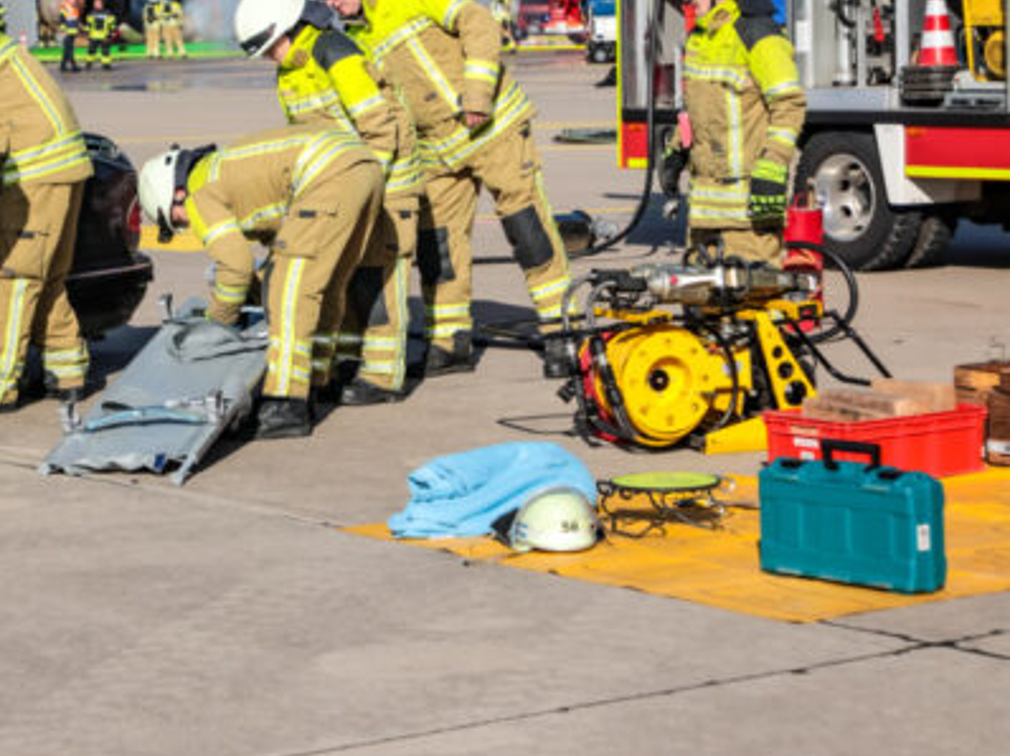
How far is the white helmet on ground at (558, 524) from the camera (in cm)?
677.7
